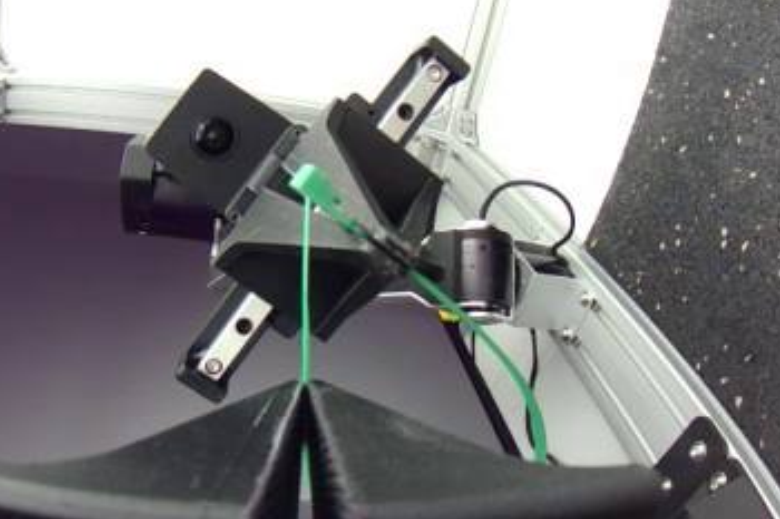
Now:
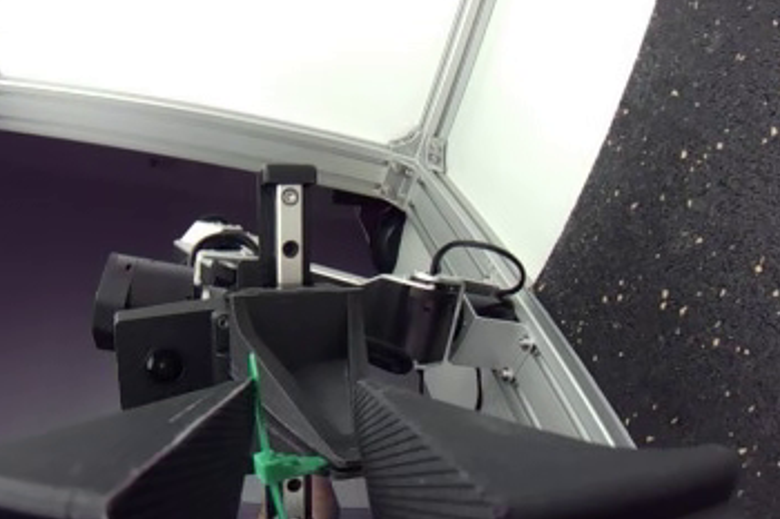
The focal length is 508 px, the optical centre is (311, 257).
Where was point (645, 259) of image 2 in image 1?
[700, 200]
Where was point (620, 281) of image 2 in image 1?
[677, 226]
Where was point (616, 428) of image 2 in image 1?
[688, 375]
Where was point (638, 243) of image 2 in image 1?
[691, 186]
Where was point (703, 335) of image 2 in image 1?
[767, 267]
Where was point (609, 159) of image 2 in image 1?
[652, 107]
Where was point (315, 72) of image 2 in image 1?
[340, 50]
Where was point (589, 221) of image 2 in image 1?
[638, 171]
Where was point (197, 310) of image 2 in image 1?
moved
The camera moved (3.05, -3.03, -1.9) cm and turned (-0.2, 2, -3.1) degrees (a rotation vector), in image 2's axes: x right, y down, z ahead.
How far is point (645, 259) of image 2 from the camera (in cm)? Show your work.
In image 1: (700, 200)
Lens distortion: too large to triangulate
Depth ≈ 33.5 cm
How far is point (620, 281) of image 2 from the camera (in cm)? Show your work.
In image 1: (677, 226)
Lens distortion: too large to triangulate
Depth ≈ 35.7 cm
